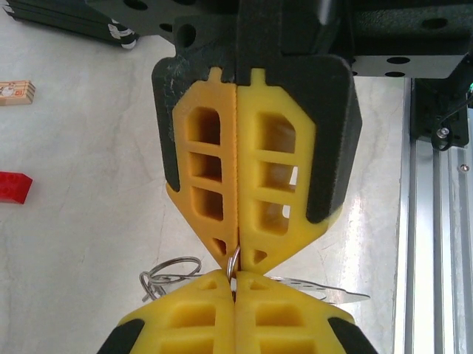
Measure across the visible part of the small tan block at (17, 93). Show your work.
True size ≈ 3.3 cm
Opposite edges: (17, 80), (17, 105)
Size in the image = 105 - 80 = 25 px
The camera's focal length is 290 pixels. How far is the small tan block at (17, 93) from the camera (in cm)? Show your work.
Distance = focal length * true size / size in the image = 290 * 3.3 / 25 = 38.3 cm
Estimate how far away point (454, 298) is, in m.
0.303
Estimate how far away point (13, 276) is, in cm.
30.3
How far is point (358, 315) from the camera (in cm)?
29.6
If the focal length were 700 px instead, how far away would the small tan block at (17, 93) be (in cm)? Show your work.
Distance = focal length * true size / size in the image = 700 * 3.3 / 25 = 92.4 cm
